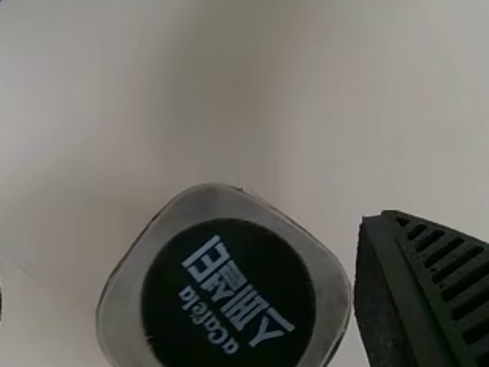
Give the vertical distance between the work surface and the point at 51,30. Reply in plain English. The point at 51,30 is 0 cm above the work surface.
